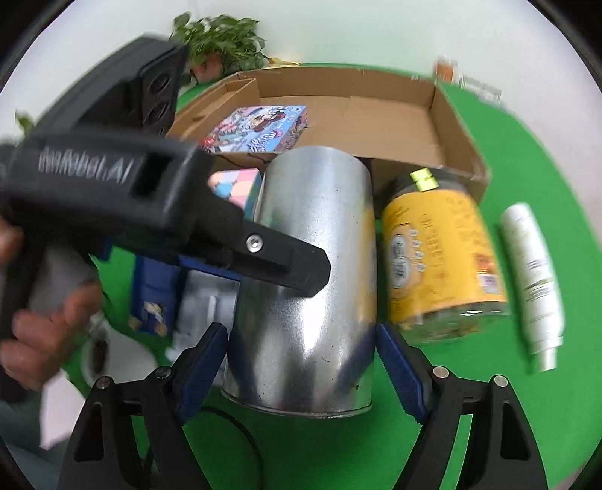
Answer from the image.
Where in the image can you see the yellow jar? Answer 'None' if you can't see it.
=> (440, 260)
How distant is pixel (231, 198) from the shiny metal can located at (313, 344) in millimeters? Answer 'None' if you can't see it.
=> 145
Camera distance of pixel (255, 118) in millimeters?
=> 306
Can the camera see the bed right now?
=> No.
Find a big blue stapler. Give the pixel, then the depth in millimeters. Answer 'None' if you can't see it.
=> None
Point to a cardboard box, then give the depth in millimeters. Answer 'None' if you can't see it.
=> (376, 113), 352 mm
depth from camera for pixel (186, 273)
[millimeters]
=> 205
